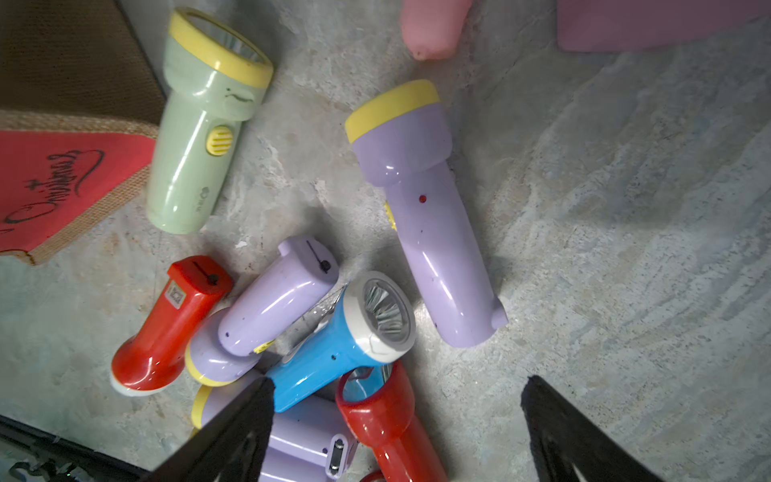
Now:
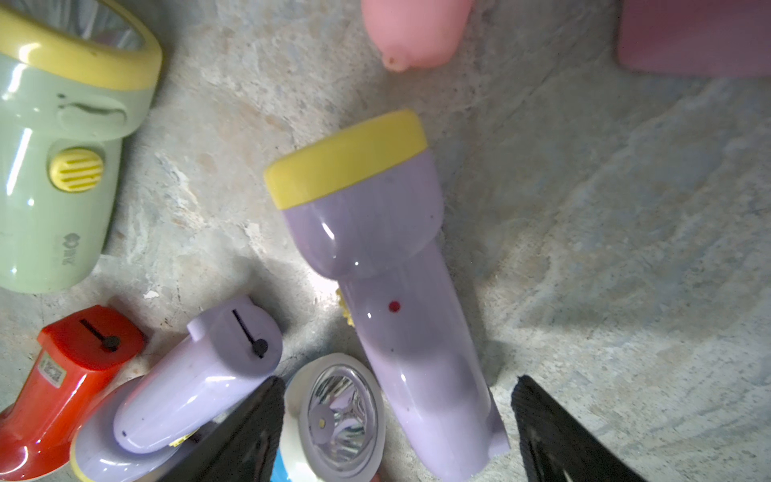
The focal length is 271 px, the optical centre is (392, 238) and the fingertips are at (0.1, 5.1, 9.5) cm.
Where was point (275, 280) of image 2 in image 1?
[334, 222]
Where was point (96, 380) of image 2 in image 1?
[203, 304]
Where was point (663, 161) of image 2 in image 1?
[598, 109]
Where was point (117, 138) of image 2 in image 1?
[241, 122]
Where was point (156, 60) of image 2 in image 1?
[271, 71]
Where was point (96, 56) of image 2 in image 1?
[249, 66]
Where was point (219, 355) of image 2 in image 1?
[302, 263]
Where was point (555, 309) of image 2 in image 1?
[538, 226]
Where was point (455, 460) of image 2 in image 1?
[465, 319]
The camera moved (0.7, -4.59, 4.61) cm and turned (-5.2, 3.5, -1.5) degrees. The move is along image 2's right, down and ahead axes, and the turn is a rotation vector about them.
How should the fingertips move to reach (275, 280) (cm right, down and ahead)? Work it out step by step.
Match in image 1: (334, 222)
Lens distortion: small
With the camera's turn undone = (334, 222) rotated by (5.2, -3.5, 1.5) degrees = (317, 195)
Parallax in y = 195 − 280 = -85 px
Pixels from centre = 195 − 238 = -43 px
Depth = (focal length × move down − pixels from centre × move ahead) ÷ parallax = (271 × (-4.59) − (-43) × 4.61) ÷ (-85) = (-1243.89 − (-198.23)) ÷ (-85) = -1045.66 ÷ (-85) = 12.3 cm
Right of the camera = (x − centre x) × depth ÷ focal length = (275 − 392) × 12.3 ÷ 271 = -5.3 cm
Down from the camera = (y − centre y) × depth ÷ focal length = (280 − 238) × 12.3 ÷ 271 = 1.9 cm
From the fingertips = (right, down, depth) − fingertips = (-5.3, 1.9, 12.3) − (0.1, 5.1, 9.5) = (-5.4, -3.2, 2.8) cm
Between the fingers? no
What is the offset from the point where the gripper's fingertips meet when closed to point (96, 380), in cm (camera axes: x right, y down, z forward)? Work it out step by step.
Match in image 1: (203, 304)
Lens distortion: small
With the camera's turn undone = (203, 304) rotated by (5.2, -3.5, 1.5) degrees = (179, 276)
Parallax in y = 276 − 380 = -104 px
Pixels from centre = 276 − 238 = 38 px
Depth = (focal length × move down − pixels from centre × move ahead) ÷ parallax = (271 × (-4.59) − 38 × 4.61) ÷ (-104) = (-1243.89 − 175.18) ÷ (-104) = -1419.07 ÷ (-104) = 13.6 cm
Right of the camera ≈ -14.9 cm
Down from the camera ≈ 6.7 cm
From the fingertips = (right, down, depth) − fingertips = (-14.9, 6.7, 13.6) − (0.1, 5.1, 9.5) = (-15.0, 1.6, 4.1) cm
Between the fingers? no
